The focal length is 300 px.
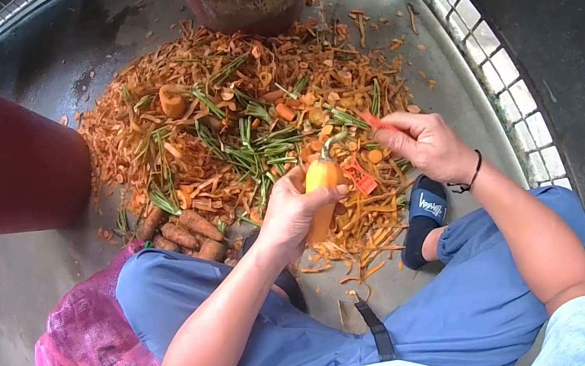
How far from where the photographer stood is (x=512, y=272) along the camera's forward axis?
342mm

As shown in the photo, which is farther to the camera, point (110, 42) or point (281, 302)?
point (110, 42)

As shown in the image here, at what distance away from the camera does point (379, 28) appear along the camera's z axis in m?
0.86

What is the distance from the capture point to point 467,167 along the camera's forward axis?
309 mm

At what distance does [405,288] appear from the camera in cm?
77.6

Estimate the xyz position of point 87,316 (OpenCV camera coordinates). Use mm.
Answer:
(-631, 401, 690)

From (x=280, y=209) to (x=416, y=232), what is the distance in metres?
0.50

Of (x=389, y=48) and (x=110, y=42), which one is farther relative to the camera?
(x=110, y=42)

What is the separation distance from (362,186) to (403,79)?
367 mm

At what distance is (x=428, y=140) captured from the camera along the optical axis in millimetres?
324

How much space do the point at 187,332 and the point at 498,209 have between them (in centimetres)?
41.7

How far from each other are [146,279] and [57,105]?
104.8 centimetres

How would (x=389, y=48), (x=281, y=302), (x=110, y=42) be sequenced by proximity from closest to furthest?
(x=281, y=302)
(x=389, y=48)
(x=110, y=42)

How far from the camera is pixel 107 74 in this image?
0.93m

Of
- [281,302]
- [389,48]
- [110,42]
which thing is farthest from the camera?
[110,42]

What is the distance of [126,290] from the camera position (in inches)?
14.60

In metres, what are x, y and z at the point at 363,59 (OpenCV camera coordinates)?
(0.212, -0.378, 0.849)

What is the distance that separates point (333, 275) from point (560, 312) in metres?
0.62

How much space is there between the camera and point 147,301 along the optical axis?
14.40 inches

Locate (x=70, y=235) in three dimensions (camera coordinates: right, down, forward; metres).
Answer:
(-0.818, 0.194, 0.871)

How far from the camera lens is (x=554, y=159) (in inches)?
29.97

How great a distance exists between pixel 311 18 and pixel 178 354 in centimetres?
93.3
